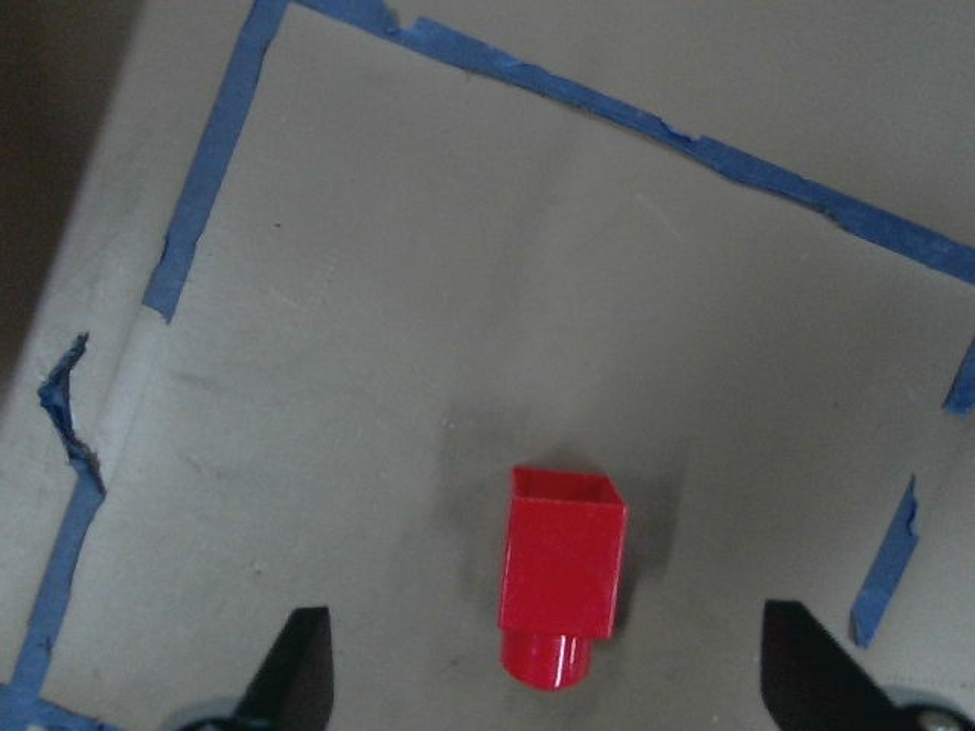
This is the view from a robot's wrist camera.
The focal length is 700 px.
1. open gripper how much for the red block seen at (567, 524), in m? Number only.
0.031
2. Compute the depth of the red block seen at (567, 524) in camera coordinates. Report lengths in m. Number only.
0.186
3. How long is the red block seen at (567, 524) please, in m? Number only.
0.059
